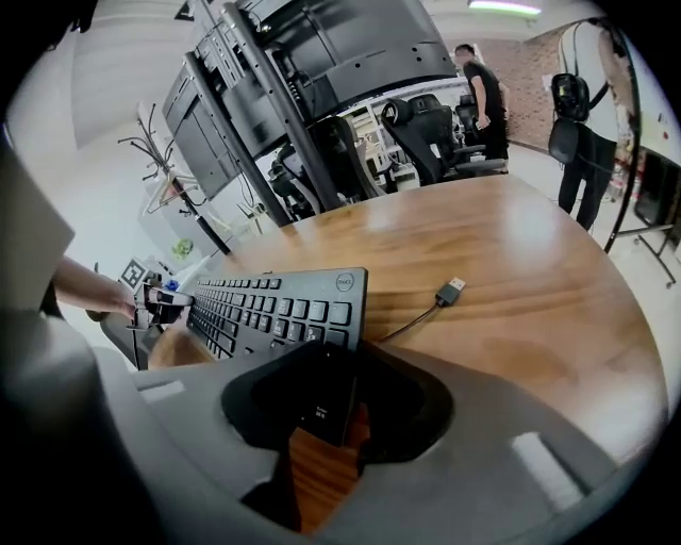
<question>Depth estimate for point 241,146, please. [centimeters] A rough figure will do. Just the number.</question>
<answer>37</answer>
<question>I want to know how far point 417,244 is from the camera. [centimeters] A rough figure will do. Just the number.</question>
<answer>20</answer>
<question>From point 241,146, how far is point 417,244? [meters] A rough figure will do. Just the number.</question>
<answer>0.56</answer>
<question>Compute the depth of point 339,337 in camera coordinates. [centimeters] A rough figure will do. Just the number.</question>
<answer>10</answer>
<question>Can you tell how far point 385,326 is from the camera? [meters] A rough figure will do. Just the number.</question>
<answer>0.14</answer>
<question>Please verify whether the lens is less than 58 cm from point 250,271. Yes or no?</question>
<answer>yes</answer>
